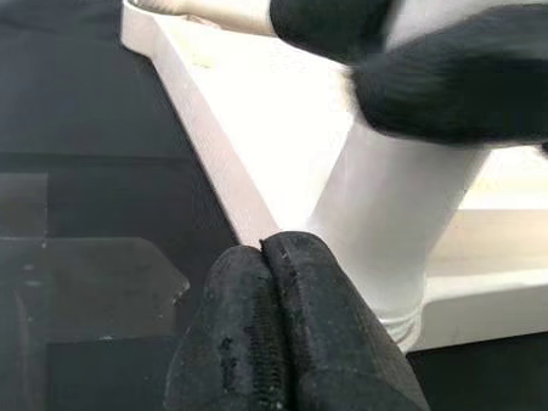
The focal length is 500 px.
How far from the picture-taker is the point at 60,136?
0.263 meters

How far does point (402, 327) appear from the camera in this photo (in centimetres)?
15.4

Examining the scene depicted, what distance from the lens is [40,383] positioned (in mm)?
148

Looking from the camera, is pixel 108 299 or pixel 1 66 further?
pixel 1 66

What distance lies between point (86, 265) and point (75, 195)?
0.048 metres

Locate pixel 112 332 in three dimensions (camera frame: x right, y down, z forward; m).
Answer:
(-0.057, 0.045, 0.171)

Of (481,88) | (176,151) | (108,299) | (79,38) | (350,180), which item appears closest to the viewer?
(481,88)

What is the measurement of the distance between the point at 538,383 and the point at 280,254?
0.182m

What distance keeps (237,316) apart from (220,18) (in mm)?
345

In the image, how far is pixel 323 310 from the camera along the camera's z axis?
0.067 meters

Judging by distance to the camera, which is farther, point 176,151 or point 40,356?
point 176,151

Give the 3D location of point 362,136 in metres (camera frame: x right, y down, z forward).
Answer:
(0.022, -0.017, 0.125)

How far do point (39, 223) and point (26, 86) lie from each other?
13.1cm

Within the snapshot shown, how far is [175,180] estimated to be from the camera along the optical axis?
0.851 ft

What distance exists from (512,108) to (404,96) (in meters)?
0.018

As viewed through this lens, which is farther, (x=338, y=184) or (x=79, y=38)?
(x=79, y=38)

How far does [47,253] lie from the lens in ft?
0.632

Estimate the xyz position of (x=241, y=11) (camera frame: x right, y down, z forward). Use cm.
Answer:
(-2.5, -14.6, 37.5)

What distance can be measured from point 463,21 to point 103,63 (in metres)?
0.306

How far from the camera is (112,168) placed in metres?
0.252

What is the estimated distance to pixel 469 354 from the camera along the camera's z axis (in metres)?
0.213

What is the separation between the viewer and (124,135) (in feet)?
0.922

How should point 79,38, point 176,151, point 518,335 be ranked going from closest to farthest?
point 518,335
point 176,151
point 79,38
